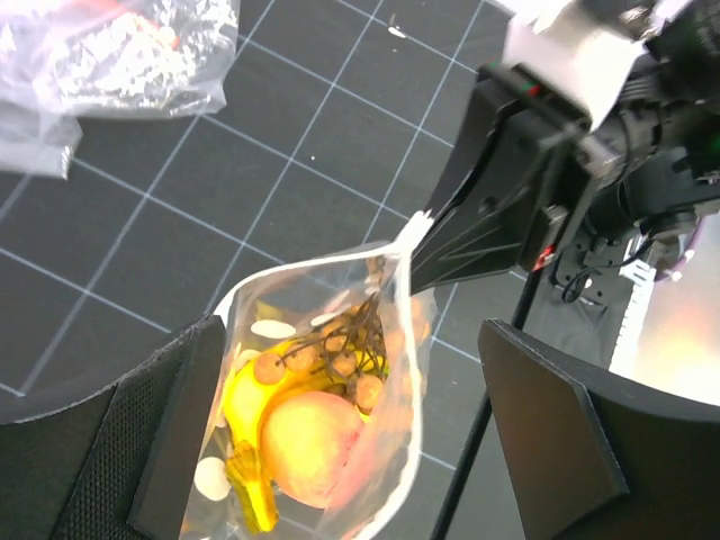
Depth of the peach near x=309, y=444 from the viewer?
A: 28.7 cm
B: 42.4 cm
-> A
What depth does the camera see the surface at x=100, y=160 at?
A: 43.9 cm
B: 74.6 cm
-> A
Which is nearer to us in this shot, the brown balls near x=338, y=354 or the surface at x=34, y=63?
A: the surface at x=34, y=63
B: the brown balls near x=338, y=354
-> B
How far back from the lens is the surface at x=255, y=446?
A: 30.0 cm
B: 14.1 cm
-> A
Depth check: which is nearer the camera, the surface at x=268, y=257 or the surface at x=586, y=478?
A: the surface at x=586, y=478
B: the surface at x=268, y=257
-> A
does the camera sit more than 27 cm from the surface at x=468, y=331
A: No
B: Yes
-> B
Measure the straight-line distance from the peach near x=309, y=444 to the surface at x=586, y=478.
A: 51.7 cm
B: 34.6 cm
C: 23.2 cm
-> C
